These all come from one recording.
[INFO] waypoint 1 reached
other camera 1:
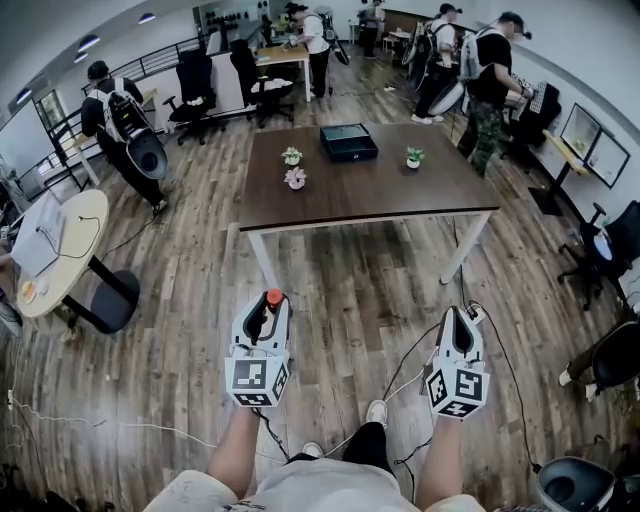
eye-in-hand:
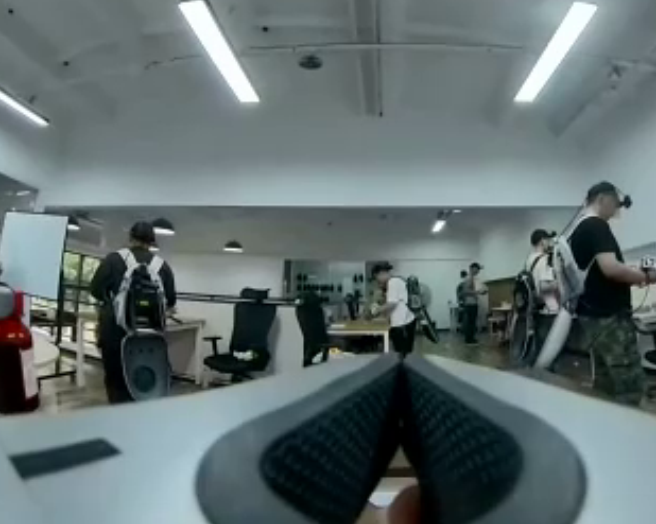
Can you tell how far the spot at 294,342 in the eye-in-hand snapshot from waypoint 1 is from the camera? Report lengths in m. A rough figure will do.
3.7 m from the camera.
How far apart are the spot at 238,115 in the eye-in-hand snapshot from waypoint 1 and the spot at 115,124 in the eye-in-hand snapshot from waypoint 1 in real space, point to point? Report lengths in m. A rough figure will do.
Looks like 2.2 m.
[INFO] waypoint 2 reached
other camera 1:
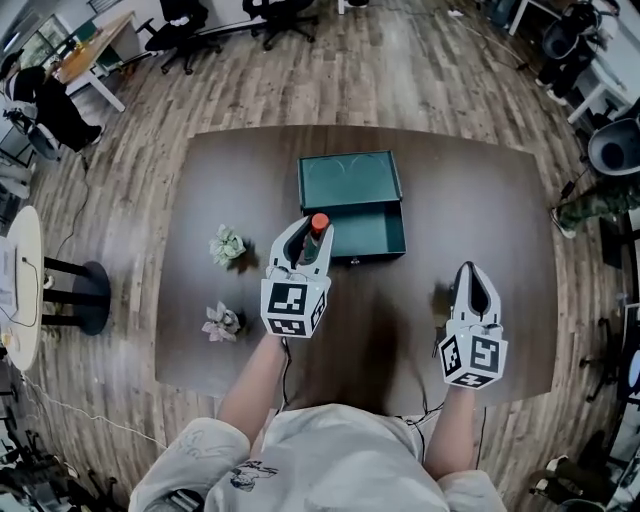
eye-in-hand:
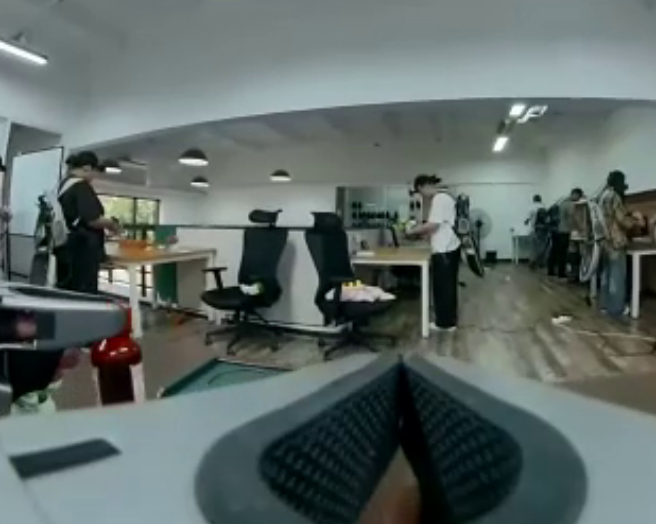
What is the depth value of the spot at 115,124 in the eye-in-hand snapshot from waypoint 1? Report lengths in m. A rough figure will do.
Close to 4.5 m.
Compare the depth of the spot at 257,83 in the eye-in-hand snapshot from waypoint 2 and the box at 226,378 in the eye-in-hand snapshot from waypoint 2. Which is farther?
The spot at 257,83 in the eye-in-hand snapshot from waypoint 2, I'd say.
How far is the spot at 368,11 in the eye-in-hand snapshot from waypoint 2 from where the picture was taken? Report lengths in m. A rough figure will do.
Its depth is about 2.6 m.
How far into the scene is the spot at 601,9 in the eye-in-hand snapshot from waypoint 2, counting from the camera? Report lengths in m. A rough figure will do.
It's about 1.7 m away.
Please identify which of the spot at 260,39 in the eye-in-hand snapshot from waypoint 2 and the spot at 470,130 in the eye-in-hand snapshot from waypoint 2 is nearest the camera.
Closer: the spot at 260,39 in the eye-in-hand snapshot from waypoint 2
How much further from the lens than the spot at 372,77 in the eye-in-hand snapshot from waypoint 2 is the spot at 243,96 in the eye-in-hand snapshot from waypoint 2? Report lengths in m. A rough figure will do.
0.5 m.
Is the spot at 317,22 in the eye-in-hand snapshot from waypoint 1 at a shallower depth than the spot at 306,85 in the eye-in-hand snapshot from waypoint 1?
yes
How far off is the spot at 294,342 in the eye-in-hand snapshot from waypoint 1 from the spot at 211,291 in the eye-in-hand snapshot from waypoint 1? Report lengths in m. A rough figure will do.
Close to 3.6 m.
